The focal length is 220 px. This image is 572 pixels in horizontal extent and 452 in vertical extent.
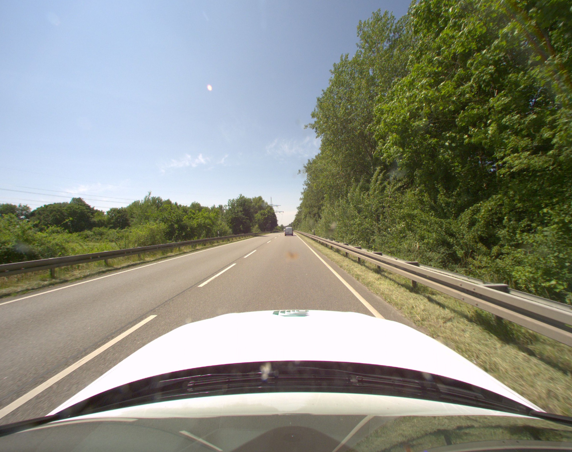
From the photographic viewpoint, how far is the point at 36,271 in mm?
6799

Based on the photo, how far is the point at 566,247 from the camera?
16.0ft

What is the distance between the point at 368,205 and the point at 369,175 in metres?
5.81

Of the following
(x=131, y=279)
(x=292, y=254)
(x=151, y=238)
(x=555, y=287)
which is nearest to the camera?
(x=555, y=287)

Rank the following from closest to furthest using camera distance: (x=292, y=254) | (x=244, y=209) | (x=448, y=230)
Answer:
(x=448, y=230) → (x=292, y=254) → (x=244, y=209)

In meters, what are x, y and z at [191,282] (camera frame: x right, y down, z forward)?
(-2.70, 1.59, 6.39)

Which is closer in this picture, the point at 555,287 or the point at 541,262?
the point at 555,287

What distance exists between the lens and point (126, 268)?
8.98 metres

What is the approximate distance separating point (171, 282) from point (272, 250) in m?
8.87

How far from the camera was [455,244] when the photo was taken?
8.35 meters

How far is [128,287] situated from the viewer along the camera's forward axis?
19.5 feet

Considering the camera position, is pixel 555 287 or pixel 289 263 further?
pixel 289 263

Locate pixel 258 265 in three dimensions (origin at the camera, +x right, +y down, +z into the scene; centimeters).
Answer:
(-114, 160, 910)

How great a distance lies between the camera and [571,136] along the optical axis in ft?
13.7

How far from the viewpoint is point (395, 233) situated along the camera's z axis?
11.2m

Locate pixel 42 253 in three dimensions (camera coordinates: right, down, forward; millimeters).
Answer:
(-11676, 1322, 10719)

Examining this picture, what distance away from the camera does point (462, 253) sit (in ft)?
25.8

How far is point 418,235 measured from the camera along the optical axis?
402 inches

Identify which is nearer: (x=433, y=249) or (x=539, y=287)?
(x=539, y=287)

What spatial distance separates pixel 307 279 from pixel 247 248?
454 inches

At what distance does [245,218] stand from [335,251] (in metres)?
36.3

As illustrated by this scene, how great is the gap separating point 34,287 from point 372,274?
9.32 m

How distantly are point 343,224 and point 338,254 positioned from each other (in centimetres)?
478
